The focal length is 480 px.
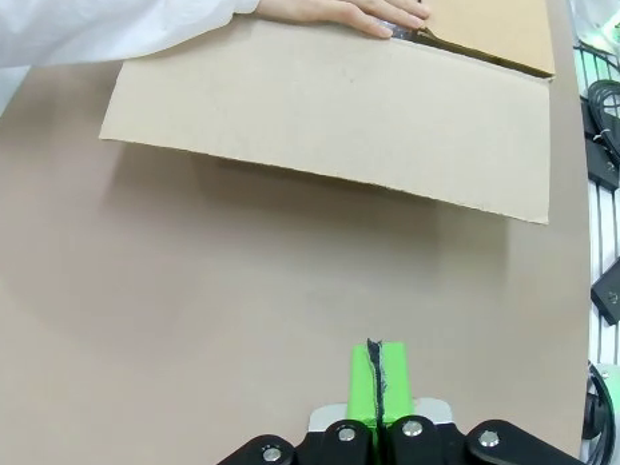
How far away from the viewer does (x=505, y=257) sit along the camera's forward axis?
0.401 m

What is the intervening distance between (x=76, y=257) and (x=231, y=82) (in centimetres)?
18.7

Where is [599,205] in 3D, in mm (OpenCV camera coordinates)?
(418, -41, 615)

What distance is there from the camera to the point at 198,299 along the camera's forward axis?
0.362 m

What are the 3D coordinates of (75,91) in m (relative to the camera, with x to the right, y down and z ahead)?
(-0.233, -0.138, 0.426)

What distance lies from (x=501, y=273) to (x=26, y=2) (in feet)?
1.416

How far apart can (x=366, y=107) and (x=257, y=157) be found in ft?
0.282

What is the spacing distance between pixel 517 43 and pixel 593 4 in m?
0.580

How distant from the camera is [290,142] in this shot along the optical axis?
327 millimetres

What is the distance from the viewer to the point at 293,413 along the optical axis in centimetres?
33.5

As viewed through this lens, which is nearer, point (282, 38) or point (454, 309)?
point (282, 38)

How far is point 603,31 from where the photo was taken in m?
0.745

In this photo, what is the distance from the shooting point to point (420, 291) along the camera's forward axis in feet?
1.250

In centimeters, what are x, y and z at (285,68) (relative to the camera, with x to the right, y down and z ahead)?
(-1.9, -11.9, 34.1)

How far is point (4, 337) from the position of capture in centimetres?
33.1

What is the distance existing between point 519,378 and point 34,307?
1.306 ft

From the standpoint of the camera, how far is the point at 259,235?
1.271ft

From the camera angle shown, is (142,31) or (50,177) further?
(50,177)

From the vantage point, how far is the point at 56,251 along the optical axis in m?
0.364

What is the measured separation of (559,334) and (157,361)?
0.333 meters
